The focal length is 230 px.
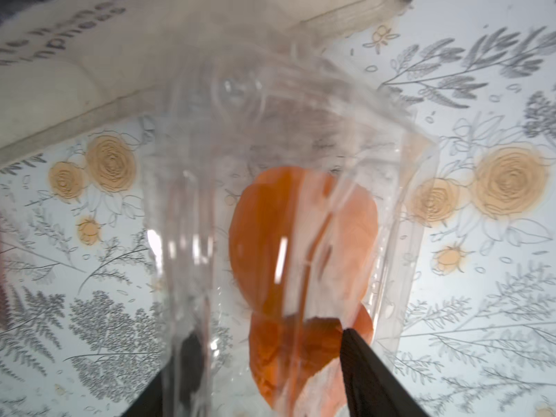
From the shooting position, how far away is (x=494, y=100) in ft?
0.452

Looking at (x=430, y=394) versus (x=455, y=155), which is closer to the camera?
(x=455, y=155)

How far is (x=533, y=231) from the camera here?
0.150 m

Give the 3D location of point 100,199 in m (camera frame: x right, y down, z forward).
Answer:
(-0.134, -0.006, 0.171)

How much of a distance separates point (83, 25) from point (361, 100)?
5.60 inches

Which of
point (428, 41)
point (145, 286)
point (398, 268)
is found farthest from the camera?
point (145, 286)

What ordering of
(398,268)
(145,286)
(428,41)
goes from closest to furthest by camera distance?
(428,41), (398,268), (145,286)

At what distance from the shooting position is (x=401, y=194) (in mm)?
152

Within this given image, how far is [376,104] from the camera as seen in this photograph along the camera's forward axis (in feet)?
0.467

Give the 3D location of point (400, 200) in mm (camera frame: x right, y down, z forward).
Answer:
(78, -5, 153)

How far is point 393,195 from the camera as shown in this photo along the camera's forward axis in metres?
0.152

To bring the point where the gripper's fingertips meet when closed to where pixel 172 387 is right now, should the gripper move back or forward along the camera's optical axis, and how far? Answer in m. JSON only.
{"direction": "back", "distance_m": 0.030}

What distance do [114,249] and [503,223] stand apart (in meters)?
0.271

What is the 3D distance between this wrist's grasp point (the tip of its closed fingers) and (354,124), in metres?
0.121

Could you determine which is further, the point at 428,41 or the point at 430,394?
the point at 430,394

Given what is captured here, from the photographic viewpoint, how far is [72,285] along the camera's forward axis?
0.189 metres

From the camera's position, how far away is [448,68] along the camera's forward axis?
0.136 m

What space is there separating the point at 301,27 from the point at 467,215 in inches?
5.79

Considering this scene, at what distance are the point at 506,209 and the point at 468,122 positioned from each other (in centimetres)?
5.7

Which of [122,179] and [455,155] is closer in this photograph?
[455,155]

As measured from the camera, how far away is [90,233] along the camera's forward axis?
178mm

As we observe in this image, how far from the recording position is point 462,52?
13.4 cm

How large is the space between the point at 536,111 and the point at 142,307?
29.0 centimetres

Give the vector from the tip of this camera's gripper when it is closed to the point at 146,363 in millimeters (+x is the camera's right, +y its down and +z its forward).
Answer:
(-110, 75, 103)

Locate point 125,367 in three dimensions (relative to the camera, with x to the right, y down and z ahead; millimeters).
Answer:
(-134, 131, 202)

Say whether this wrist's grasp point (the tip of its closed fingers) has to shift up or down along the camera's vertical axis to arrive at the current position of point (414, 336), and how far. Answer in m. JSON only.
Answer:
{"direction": "down", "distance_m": 0.035}
